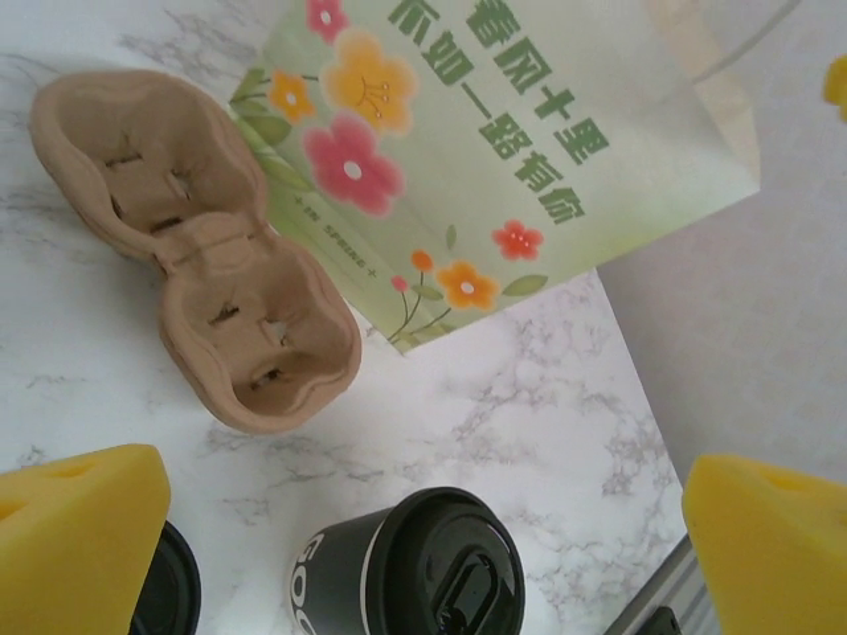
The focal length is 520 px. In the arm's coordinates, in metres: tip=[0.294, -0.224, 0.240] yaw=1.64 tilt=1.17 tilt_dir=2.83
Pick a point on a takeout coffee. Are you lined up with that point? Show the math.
Takeout coffee: at (421, 573)
Going straight down, the gripper lands at: (113, 547)
Gap right in the picture: about 0.091 m
Gap up in the picture: about -0.010 m
Picture right, in the arm's axes = (cos(yaw), sin(yaw)) = (cos(1.64), sin(1.64)) = (-0.069, 0.998)
Picture up, in the arm's axes = (-sin(yaw), cos(yaw)) = (-0.998, -0.069)
Move = gap right * picture right + gap up * picture up = 0.091 * (-0.069, 0.998) + (-0.010) * (-0.998, -0.069) = (0.004, 0.092) m
Goal = tip + move = (0.294, -0.224) + (0.004, 0.092) = (0.298, -0.132) m
Distance to move = sqrt(0.004^2 + 0.092^2) = 0.092 m
Lined up (within 0.02 m)? 0.092 >= 0.02, so no
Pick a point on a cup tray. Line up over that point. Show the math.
Cup tray: at (199, 253)
Going straight down, the gripper lands at: (113, 547)
Gap right in the picture: about -0.010 m (measured in the arm's xy plane; from this camera angle, the point appears right of the landing spot)
Gap up in the picture: about 0.139 m
Picture right, in the arm's axes = (cos(yaw), sin(yaw)) = (cos(1.64), sin(1.64)) = (-0.069, 0.998)
Picture up, in the arm's axes = (-sin(yaw), cos(yaw)) = (-0.998, -0.069)
Move = gap right * picture right + gap up * picture up = -0.010 * (-0.069, 0.998) + 0.139 * (-0.998, -0.069) = (-0.138, -0.020) m
Goal = tip + move = (0.294, -0.224) + (-0.138, -0.020) = (0.156, -0.244) m
Distance to move = sqrt((-0.138)^2 + (-0.020)^2) = 0.139 m
Lined up before moving (within 0.02 m)? 0.139 >= 0.02, so no
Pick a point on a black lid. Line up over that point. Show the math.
Black lid: at (179, 585)
Going straight down, the gripper lands at: (113, 547)
Gap right in the picture: about 0.018 m
Gap up in the picture: about -0.016 m
Picture right, in the arm's axes = (cos(yaw), sin(yaw)) = (cos(1.64), sin(1.64)) = (-0.069, 0.998)
Picture up, in the arm's axes = (-sin(yaw), cos(yaw)) = (-0.998, -0.069)
Move = gap right * picture right + gap up * picture up = 0.018 * (-0.069, 0.998) + (-0.016) * (-0.998, -0.069) = (0.015, 0.019) m
Goal = tip + move = (0.294, -0.224) + (0.015, 0.019) = (0.309, -0.205) m
Distance to move = sqrt(0.015^2 + 0.019^2) = 0.024 m
Lined up before moving (within 0.02 m)? 0.024 >= 0.02, so no
